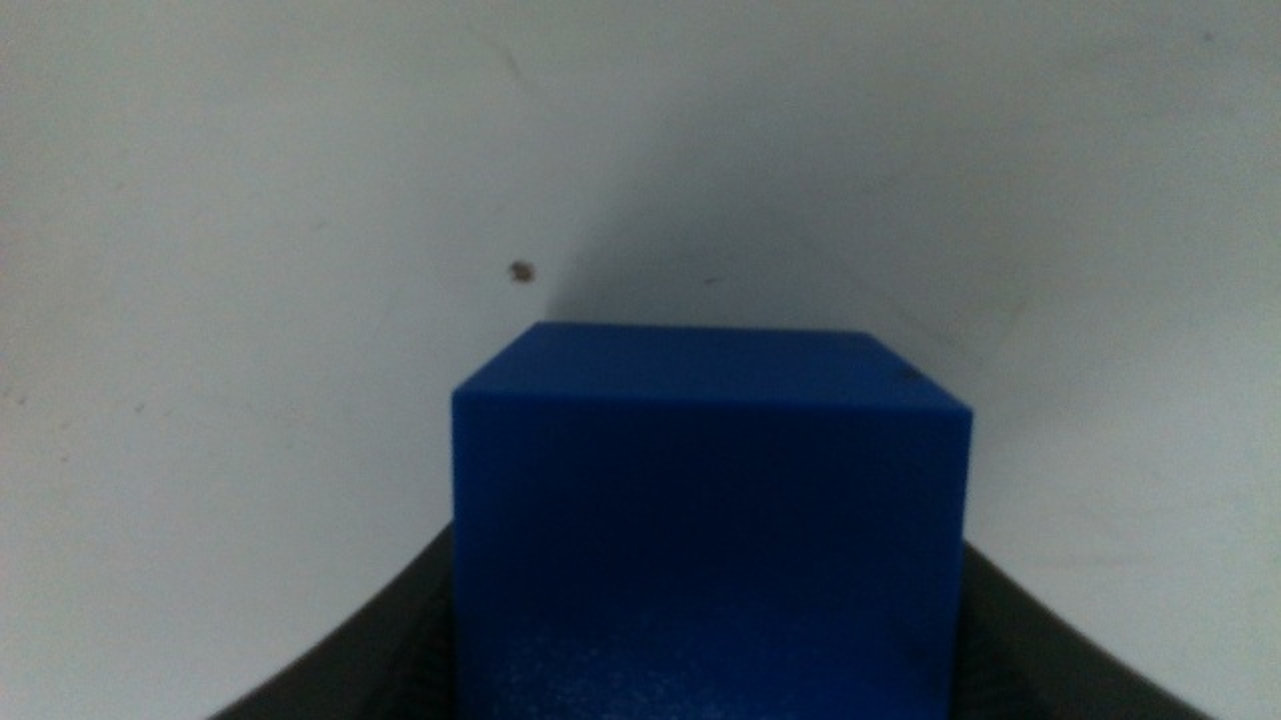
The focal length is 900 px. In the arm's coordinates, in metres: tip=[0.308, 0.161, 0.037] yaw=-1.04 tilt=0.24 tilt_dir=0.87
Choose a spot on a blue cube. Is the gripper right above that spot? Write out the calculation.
Blue cube: pixel (711, 523)
Going straight down, the gripper lands at: (691, 599)
Gap right in the image ≈ 0.003 m
Gap up in the image ≈ 0.017 m
Image right, in the arm's axes = (cos(yaw), sin(yaw)) = (cos(-1.04), sin(-1.04)) = (0.506, -0.862)
Image up, in the arm's axes = (-sin(yaw), cos(yaw)) = (0.862, 0.506)
Move = gap right × image right + gap up × image up = 0.003 × (0.506, -0.862) + 0.017 × (0.862, 0.506) = (0.016, 0.006) m
Target = tip + move = (0.308, 0.161) + (0.016, 0.006) = (0.324, 0.167) m
Distance to move = √(0.016² + 0.006²) = 0.017 m
Lined up (within 0.02 m)? 0.017 < 0.02, so yes
